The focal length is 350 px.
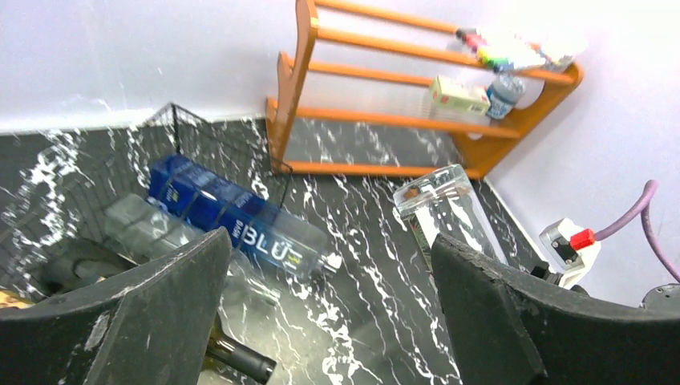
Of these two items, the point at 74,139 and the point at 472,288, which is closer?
the point at 472,288

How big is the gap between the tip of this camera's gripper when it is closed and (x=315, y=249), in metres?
0.35

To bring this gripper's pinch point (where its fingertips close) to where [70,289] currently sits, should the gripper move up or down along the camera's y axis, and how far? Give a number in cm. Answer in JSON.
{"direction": "down", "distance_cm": 8.8}

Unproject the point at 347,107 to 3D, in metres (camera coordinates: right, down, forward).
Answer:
(0.024, -0.155, 0.605)

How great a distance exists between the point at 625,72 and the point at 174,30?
0.78 m

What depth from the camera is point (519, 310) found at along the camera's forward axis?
79mm

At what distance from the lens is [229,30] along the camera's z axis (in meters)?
0.59

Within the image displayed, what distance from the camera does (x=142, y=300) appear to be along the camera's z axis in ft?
0.27

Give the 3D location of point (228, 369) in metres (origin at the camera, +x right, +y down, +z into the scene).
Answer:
(-0.137, 0.227, 0.452)

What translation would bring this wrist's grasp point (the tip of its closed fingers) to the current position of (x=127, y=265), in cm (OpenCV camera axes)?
(-25.0, 6.7, 27.1)

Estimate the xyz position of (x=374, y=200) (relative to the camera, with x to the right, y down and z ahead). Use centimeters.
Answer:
(8.1, 0.8, 69.5)

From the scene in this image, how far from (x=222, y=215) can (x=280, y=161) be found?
0.538 feet

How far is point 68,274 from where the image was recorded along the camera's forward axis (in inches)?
15.38

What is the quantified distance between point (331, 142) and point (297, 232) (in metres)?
0.30

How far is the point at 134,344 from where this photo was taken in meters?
0.08

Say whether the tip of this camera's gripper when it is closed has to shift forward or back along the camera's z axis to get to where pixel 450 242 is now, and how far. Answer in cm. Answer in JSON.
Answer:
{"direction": "back", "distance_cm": 2.2}

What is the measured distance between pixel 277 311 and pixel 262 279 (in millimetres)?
55

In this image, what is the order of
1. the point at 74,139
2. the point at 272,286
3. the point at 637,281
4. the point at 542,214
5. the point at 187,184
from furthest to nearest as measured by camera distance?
1. the point at 542,214
2. the point at 637,281
3. the point at 74,139
4. the point at 272,286
5. the point at 187,184

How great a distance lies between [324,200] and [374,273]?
0.543ft

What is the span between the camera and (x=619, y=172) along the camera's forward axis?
0.63 meters

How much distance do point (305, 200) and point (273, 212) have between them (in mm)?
125

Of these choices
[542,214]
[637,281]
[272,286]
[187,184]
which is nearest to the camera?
[187,184]

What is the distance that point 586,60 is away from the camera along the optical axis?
2.141 feet

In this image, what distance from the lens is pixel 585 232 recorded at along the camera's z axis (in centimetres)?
33.0

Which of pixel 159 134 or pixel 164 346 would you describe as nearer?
pixel 164 346

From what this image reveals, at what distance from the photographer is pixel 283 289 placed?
0.54 metres

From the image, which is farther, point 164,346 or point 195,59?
point 195,59
